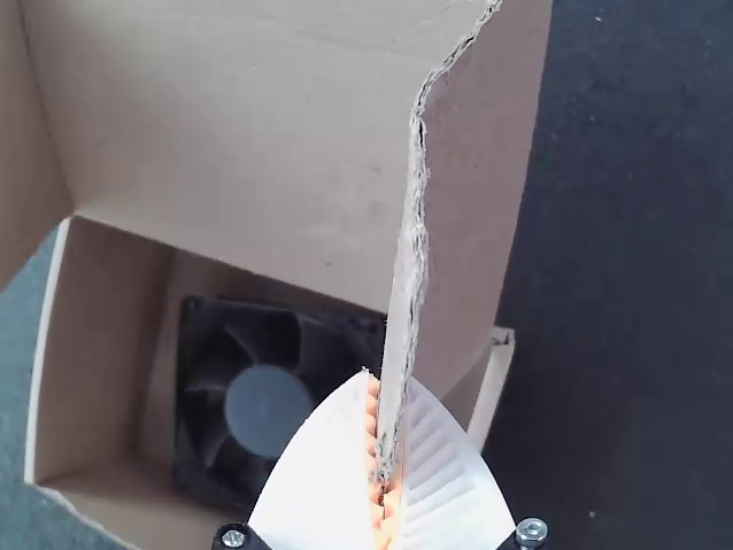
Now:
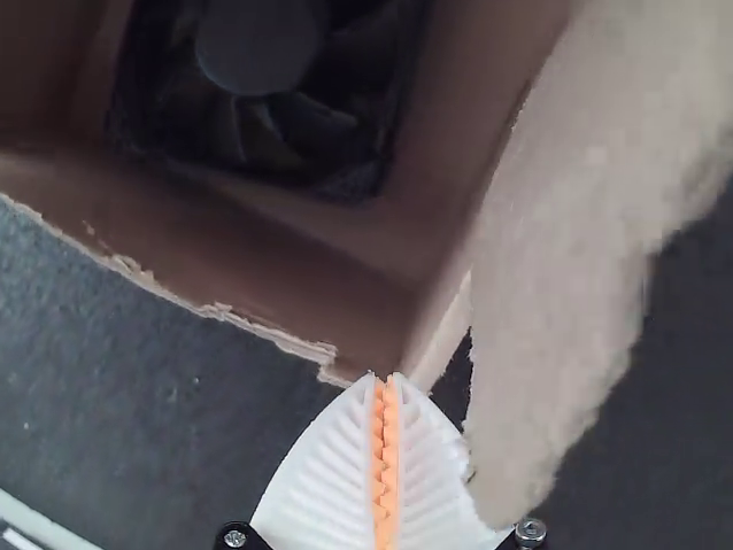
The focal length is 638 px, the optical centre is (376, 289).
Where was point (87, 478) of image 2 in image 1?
out of view
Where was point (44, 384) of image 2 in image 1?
out of view
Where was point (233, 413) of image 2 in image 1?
out of view
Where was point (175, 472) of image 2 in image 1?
out of view
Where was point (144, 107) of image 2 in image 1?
[197, 463]
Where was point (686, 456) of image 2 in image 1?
out of view
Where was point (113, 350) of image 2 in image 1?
out of view
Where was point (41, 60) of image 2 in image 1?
[111, 420]
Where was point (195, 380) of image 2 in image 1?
out of view
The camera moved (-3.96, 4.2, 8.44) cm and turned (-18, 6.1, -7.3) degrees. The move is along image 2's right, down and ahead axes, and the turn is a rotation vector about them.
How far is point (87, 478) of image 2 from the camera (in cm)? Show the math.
In image 1: out of view, so can't triangulate
Estimated depth ≈ 26.7 cm
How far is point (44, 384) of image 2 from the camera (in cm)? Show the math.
In image 1: out of view, so can't triangulate
Estimated depth ≈ 25.6 cm
